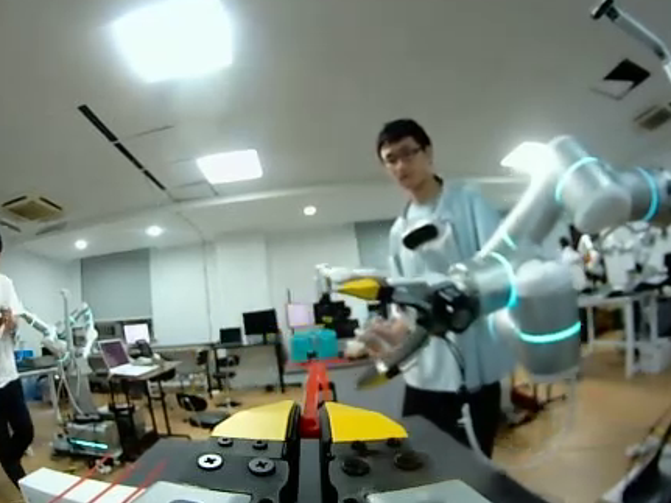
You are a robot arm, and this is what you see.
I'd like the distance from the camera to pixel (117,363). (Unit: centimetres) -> 202.0 cm
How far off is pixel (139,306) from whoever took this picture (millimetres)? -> 4447 mm
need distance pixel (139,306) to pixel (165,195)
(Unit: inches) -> 82.1 in
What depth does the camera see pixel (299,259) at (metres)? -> 4.714 m
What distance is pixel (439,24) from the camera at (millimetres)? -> 1637 mm
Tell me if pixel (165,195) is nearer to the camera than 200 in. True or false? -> true
